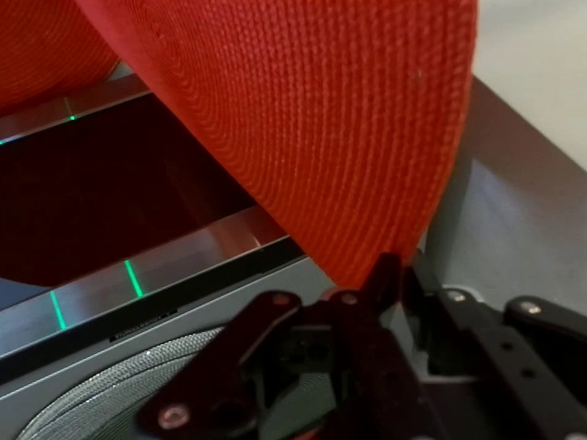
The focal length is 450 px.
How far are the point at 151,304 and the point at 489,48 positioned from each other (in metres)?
0.317

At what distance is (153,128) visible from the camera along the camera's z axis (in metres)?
0.432

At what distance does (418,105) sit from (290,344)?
83 millimetres

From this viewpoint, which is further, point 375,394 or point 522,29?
point 522,29

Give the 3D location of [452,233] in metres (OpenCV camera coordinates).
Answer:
(0.164, 0.014, 0.452)

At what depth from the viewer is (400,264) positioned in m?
0.157

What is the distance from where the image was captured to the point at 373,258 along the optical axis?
0.561 feet

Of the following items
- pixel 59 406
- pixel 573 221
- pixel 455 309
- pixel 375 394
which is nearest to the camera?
pixel 375 394

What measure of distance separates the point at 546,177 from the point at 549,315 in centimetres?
21.7

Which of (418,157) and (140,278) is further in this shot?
(140,278)

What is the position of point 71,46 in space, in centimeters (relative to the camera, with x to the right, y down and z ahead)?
(-21.8, -17.2, 45.6)

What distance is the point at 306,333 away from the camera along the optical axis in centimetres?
11.1

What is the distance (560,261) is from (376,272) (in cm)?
23.8

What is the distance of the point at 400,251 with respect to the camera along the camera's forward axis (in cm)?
16.2

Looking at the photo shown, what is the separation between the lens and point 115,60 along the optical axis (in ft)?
1.580

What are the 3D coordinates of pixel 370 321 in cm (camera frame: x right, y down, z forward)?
(2.0, 2.6, 11.2)

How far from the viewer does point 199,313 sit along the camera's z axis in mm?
356

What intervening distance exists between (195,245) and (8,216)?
17.4 cm

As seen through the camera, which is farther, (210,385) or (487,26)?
(487,26)

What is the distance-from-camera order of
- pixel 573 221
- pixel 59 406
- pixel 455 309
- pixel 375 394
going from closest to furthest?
pixel 375 394 → pixel 455 309 → pixel 573 221 → pixel 59 406

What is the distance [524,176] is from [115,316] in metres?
0.308

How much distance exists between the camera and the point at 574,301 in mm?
321

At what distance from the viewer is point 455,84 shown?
0.426ft
